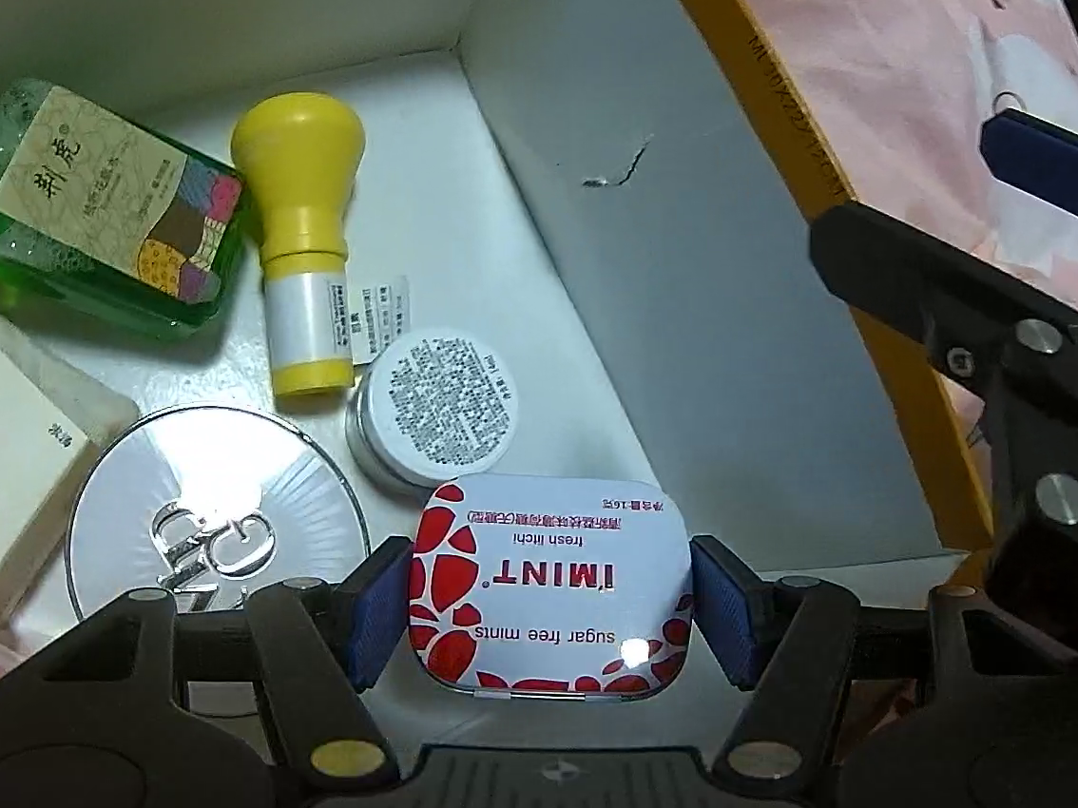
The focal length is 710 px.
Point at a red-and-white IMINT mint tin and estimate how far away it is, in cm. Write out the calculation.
Pixel: (549, 589)
Endpoints: (410, 583), (692, 592)
Size in the image = √((692 − 410)² + (592 − 583)²) = 282 px
Real size ≈ 5.5 cm
Depth = focal length × real size ÷ size in the image = 710 × 5.5 ÷ 282 = 13.8 cm
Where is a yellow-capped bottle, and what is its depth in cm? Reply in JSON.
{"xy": [302, 244], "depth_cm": 17.5}
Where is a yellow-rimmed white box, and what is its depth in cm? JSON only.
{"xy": [745, 26], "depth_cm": 14.1}
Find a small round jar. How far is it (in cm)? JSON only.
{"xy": [436, 409], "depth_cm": 17.4}
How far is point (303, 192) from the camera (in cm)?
17.6
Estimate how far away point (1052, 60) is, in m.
0.354
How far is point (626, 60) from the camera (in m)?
0.175
